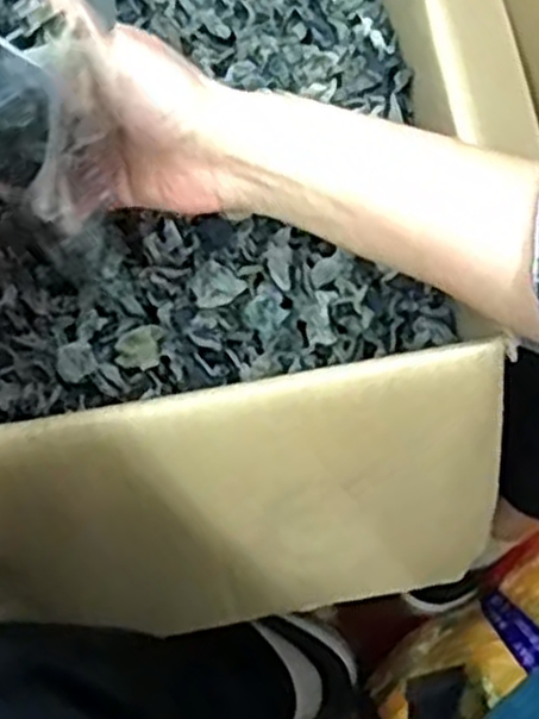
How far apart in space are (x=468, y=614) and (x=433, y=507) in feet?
0.702

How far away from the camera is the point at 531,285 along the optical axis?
31.9 cm

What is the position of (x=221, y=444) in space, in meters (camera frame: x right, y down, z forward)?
(-0.019, 0.033, 0.369)

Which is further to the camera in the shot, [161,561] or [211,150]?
[161,561]

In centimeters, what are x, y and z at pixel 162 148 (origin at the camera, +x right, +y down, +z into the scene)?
(-4.2, -8.2, 34.9)

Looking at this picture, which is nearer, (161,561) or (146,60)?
(146,60)

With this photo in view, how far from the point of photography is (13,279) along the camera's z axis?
0.441 meters

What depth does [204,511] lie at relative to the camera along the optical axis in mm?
401

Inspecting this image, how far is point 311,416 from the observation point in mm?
365

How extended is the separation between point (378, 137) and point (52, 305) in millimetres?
185

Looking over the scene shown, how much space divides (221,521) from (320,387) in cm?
8.4

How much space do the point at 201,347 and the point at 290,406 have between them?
76 millimetres

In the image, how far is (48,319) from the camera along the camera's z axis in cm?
43.7

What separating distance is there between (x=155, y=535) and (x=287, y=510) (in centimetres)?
5.8

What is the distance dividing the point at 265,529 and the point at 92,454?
0.311ft

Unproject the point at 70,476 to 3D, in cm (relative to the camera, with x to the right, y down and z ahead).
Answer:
(-7.9, 4.6, 37.0)

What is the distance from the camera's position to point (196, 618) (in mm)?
470

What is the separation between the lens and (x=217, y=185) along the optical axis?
0.354 metres

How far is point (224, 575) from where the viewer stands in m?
0.442

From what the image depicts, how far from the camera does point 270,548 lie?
1.409 feet
